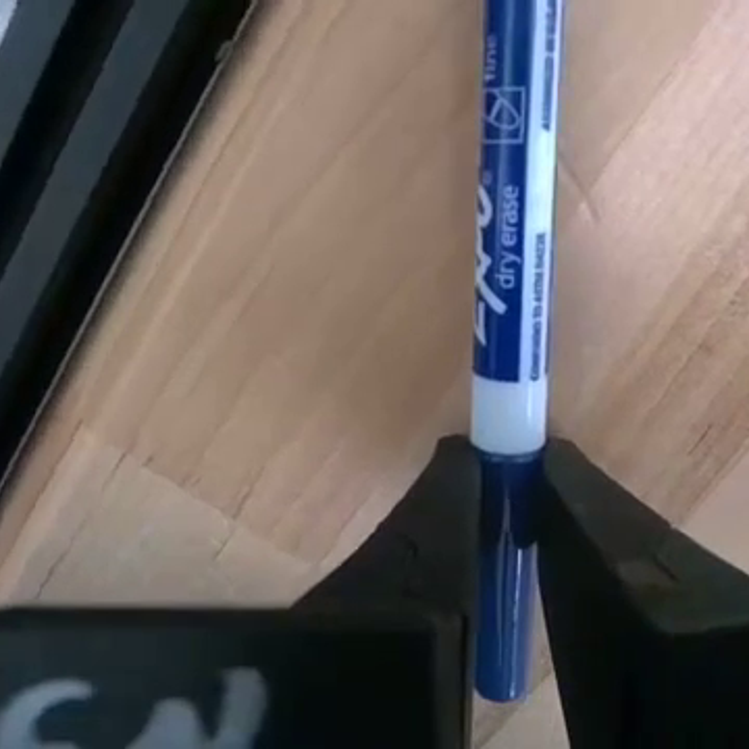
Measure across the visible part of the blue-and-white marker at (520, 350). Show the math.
Physical span ≈ 1.0 cm
Edges: (473, 349), (548, 352)
Apparent span = √((548 - 473)² + (352 - 349)²) = 75 px
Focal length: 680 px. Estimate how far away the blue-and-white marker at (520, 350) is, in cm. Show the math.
Depth = focal length · physical span / apparent span = 680 · 1.0 / 75 = 9.1 cm
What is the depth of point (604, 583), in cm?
6.9
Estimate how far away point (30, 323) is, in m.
0.100
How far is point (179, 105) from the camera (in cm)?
9.5
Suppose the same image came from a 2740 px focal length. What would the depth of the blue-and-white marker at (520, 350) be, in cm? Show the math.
Depth = focal length · physical span / apparent span = 2740 · 1.0 / 75 = 36.5 cm
